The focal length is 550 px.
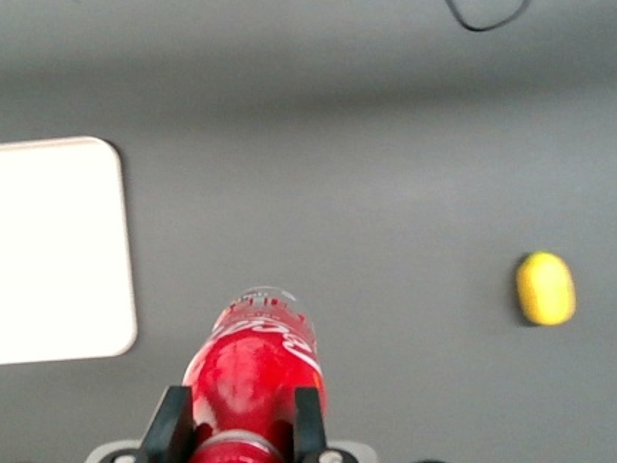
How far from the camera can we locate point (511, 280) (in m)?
0.68

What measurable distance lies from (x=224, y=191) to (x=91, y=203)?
162 millimetres

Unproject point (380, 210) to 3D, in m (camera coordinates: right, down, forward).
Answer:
(0.086, -0.025, 0.665)

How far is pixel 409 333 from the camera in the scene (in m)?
0.67

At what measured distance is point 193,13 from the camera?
64.0 centimetres

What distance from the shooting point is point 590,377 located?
69.0cm

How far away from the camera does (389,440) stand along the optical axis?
0.68 m

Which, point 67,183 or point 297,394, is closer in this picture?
point 297,394

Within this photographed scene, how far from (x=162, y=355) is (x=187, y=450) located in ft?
1.82

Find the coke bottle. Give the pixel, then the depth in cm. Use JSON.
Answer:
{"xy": [246, 418], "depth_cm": 13.5}

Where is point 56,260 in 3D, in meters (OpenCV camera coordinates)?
(-0.307, 0.035, 0.644)

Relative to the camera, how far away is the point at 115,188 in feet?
2.11

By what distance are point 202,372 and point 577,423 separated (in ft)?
2.21

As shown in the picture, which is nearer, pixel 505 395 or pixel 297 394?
pixel 297 394

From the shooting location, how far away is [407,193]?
666mm

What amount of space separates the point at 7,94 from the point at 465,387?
0.66m

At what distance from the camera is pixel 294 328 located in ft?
0.61

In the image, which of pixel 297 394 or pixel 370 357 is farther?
pixel 370 357
